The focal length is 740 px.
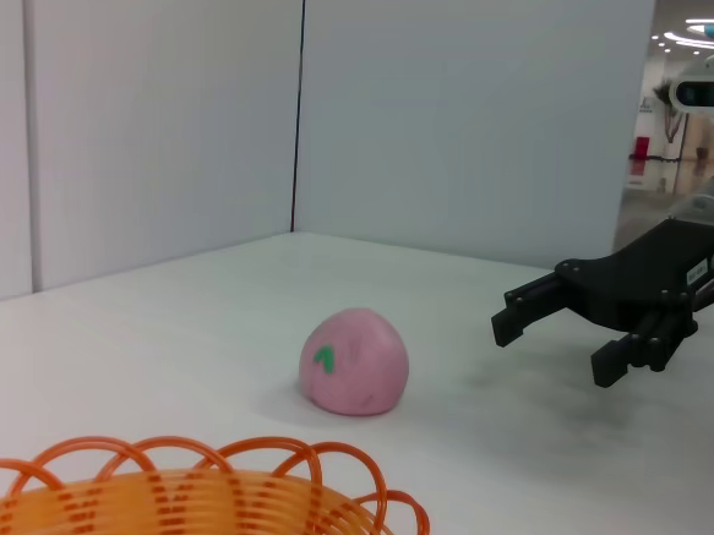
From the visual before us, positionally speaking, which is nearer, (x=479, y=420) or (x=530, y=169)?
(x=479, y=420)

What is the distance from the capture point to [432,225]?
0.858 metres

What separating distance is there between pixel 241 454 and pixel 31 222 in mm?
318

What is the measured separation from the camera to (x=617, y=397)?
450 millimetres

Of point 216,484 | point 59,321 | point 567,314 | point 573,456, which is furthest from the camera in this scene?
point 567,314

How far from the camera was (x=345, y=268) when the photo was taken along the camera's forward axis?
73.9cm

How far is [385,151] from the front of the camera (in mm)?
862

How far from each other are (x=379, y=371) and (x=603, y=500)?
0.122 metres

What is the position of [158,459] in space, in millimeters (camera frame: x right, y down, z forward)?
(-89, 87, 338)

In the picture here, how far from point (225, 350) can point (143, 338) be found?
58 mm

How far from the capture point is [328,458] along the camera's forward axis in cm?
34.7

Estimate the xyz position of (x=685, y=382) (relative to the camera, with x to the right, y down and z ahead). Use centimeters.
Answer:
(21.2, 7.5, 48.5)

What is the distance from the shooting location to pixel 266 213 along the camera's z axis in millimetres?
854

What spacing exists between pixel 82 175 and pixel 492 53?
0.441 meters

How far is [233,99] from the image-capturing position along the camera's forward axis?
77.1 cm

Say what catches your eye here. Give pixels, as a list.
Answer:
- bright hall (701, 116)

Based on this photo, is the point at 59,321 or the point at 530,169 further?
the point at 530,169

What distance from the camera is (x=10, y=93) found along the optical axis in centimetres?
53.7
